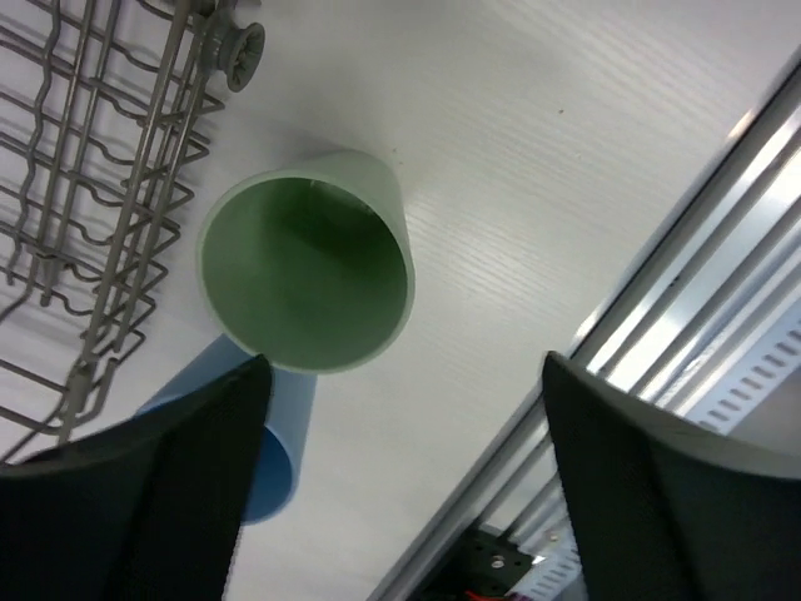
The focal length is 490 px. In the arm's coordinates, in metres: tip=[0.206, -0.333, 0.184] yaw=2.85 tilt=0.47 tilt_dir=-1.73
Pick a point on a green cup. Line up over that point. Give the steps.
Green cup: at (307, 272)
Going straight down, the gripper lands at: (411, 301)
Gap right in the image ≈ -0.060 m
Gap up in the image ≈ -0.015 m, ignoring height (the point only appears above the landing spot because of the viewpoint)
Image right, in the arm's axes = (cos(yaw), sin(yaw)) = (cos(2.85), sin(2.85)) = (-0.958, 0.287)
Image up, in the arm's axes = (-sin(yaw), cos(yaw)) = (-0.287, -0.958)
Move = gap right * image right + gap up * image up = -0.060 * (-0.958, 0.287) + (-0.015) * (-0.287, -0.958) = (0.062, -0.003) m
Target = tip + move = (0.206, -0.333) + (0.062, -0.003) = (0.268, -0.336) m
Distance to move = sqrt(0.062^2 + (-0.003)^2) = 0.062 m
Lined up before the move (within 0.02 m)? 0.062 >= 0.02, so no
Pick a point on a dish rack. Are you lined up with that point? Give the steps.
Dish rack: at (73, 272)
Going straight down, the gripper lands at: (411, 301)
Gap right in the image ≈ -0.234 m
Gap up in the image ≈ -0.035 m, ignoring height (the point only appears above the landing spot because of the viewpoint)
Image right, in the arm's axes = (cos(yaw), sin(yaw)) = (cos(2.85), sin(2.85)) = (-0.958, 0.287)
Image up, in the arm's axes = (-sin(yaw), cos(yaw)) = (-0.287, -0.958)
Move = gap right * image right + gap up * image up = -0.234 * (-0.958, 0.287) + (-0.035) * (-0.287, -0.958) = (0.234, -0.034) m
Target = tip + move = (0.206, -0.333) + (0.234, -0.034) = (0.440, -0.367) m
Distance to move = sqrt(0.234^2 + (-0.034)^2) = 0.236 m
Lined up (within 0.02 m)? 0.236 >= 0.02, so no
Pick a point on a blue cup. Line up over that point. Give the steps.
Blue cup: at (277, 475)
Going straight down, the gripper lands at: (411, 301)
Gap right in the image ≈ -0.077 m
Gap up in the image ≈ -0.120 m
Image right, in the arm's axes = (cos(yaw), sin(yaw)) = (cos(2.85), sin(2.85)) = (-0.958, 0.287)
Image up, in the arm's axes = (-sin(yaw), cos(yaw)) = (-0.287, -0.958)
Move = gap right * image right + gap up * image up = -0.077 * (-0.958, 0.287) + (-0.120) * (-0.287, -0.958) = (0.108, 0.093) m
Target = tip + move = (0.206, -0.333) + (0.108, 0.093) = (0.314, -0.240) m
Distance to move = sqrt(0.108^2 + 0.093^2) = 0.143 m
Lined up before the move (within 0.02 m)? 0.143 >= 0.02, so no
